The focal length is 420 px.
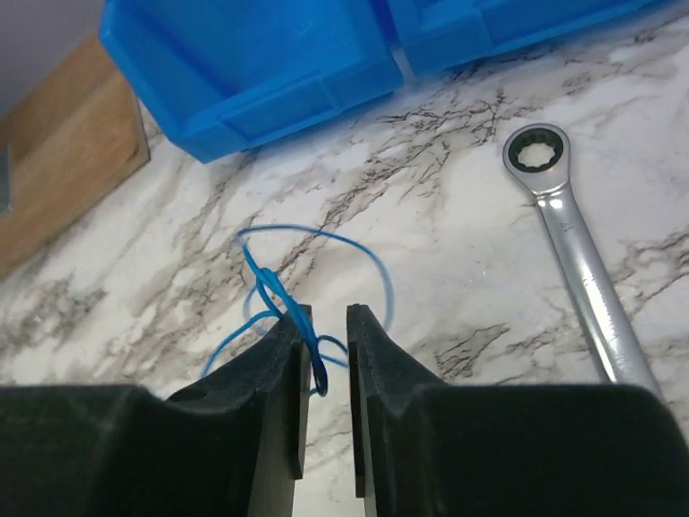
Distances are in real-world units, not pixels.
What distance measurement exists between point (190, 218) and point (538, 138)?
0.817 feet

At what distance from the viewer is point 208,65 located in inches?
12.25

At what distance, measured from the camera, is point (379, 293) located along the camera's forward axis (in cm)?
24.1

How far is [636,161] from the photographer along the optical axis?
0.203m

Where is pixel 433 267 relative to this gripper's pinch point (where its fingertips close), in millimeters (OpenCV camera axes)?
(53, -16, 83)

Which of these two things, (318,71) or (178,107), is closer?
(318,71)

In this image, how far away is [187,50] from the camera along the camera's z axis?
0.292 m

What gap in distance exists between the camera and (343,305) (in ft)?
0.815

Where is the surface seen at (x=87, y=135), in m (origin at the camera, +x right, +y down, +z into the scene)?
(-0.253, -0.122, 0.407)

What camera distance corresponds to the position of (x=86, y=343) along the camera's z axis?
0.337 meters

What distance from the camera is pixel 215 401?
68 millimetres

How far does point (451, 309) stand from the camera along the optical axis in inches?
8.69

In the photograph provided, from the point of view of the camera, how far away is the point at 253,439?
0.223 ft

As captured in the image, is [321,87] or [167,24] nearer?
[321,87]

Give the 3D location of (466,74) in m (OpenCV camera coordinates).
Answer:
(0.073, -0.114, 0.258)

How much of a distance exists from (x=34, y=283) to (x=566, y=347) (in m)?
0.444

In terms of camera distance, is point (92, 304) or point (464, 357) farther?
point (92, 304)

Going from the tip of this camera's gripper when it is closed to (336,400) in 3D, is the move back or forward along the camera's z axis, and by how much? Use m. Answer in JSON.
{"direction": "forward", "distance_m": 0.084}

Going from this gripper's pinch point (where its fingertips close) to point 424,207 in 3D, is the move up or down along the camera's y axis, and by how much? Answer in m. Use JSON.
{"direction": "up", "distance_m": 0.050}

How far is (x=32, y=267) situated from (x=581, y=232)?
0.463 meters

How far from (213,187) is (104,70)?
22.7 cm

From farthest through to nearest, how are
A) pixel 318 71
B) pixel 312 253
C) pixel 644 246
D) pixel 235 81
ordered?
pixel 235 81
pixel 312 253
pixel 318 71
pixel 644 246

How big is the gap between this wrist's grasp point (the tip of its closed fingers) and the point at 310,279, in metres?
0.116

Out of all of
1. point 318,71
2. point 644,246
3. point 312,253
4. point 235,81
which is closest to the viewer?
point 644,246

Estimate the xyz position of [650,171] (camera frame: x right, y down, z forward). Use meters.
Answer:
(0.145, -0.042, 0.199)

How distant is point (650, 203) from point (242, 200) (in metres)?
0.246

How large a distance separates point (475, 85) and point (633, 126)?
88 millimetres
